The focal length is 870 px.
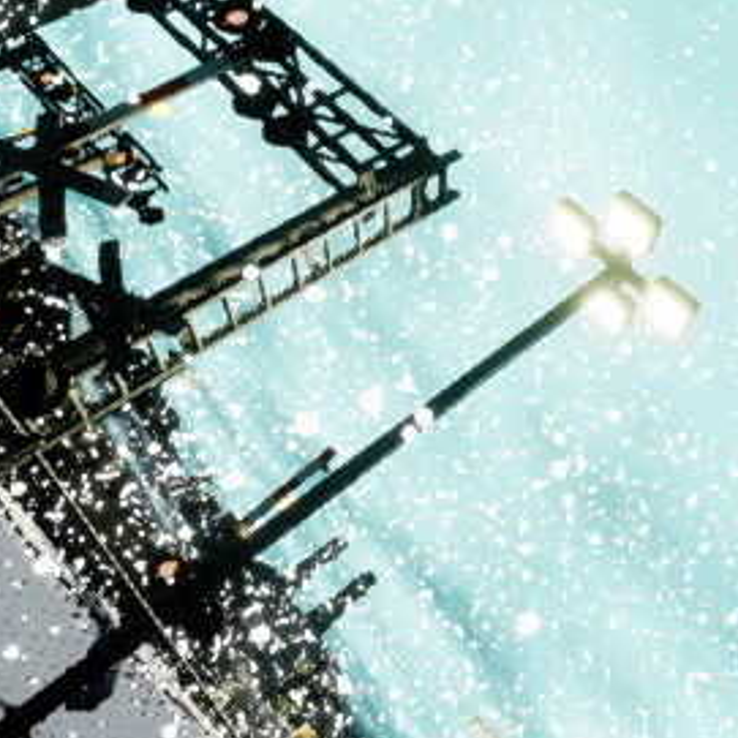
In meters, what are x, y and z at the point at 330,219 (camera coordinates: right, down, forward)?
(-0.41, -1.95, 11.09)

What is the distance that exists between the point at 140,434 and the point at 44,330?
42.5 ft

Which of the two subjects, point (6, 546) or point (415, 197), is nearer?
point (415, 197)

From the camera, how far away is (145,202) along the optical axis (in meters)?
25.7

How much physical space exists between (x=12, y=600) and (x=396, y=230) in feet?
75.4

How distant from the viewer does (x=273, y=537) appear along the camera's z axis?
975 centimetres

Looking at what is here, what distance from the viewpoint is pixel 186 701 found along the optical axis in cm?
7890

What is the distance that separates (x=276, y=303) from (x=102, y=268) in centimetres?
202

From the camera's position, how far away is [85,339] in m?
10.6

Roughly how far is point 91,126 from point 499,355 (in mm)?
5489

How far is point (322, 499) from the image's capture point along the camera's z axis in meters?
9.90

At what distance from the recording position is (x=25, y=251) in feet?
180

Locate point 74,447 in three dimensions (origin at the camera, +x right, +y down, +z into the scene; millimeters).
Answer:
(-19086, 4592, 65733)

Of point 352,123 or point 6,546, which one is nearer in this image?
point 352,123

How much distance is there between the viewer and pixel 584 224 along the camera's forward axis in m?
11.3

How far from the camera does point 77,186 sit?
395 inches

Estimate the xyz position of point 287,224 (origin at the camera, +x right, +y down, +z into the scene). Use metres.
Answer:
(-0.96, -1.92, 11.37)

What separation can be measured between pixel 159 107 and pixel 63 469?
161 feet

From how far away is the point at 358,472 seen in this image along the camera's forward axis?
1003 cm

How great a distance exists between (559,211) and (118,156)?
16107 mm
